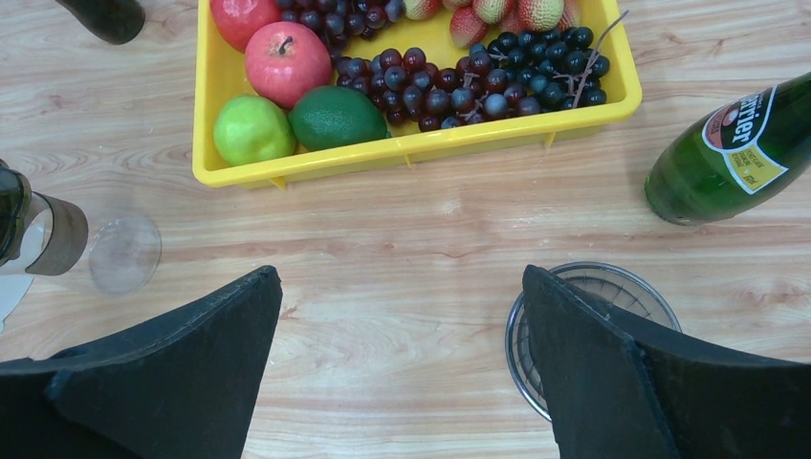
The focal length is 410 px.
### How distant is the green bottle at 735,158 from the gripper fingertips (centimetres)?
22.7 centimetres

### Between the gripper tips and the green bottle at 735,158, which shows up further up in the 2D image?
the green bottle at 735,158

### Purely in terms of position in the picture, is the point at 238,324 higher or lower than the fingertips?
lower

